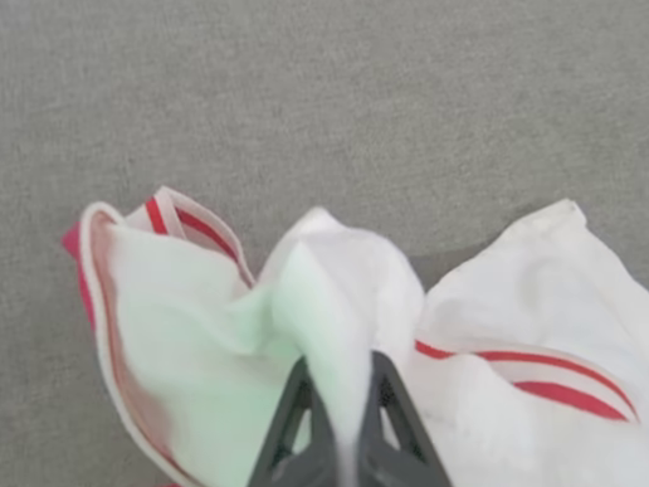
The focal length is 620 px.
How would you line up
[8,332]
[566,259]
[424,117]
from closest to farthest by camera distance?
[8,332] < [566,259] < [424,117]

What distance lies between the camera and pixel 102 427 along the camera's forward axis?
20.1 centimetres

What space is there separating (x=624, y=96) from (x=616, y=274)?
0.325 ft

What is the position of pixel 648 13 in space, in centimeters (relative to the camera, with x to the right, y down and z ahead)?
(16.6, -11.8, 32.2)

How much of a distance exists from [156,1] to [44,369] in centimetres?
16.8

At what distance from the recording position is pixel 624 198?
26.6cm

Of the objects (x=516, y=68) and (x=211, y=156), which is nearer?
(x=211, y=156)

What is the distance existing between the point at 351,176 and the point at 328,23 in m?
0.082

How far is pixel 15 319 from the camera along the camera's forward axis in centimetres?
21.3

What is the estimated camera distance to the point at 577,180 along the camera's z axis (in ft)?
0.874

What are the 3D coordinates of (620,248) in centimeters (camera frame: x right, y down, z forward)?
(12.4, 0.2, 25.4)

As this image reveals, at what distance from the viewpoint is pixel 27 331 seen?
212 mm

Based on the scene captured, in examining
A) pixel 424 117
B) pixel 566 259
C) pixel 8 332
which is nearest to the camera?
pixel 8 332

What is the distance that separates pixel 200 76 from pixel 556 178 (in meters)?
0.156

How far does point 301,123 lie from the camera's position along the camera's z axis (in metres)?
0.261

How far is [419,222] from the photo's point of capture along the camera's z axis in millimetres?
247

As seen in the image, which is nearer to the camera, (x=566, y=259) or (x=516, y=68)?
(x=566, y=259)

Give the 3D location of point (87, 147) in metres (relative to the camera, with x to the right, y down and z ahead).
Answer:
(-0.090, -0.036, 0.245)

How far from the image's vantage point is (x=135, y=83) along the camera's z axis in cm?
26.2

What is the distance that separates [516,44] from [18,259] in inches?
9.23

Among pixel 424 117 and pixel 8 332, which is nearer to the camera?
pixel 8 332

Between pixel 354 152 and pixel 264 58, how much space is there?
5.9 centimetres

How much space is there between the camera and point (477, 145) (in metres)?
0.268
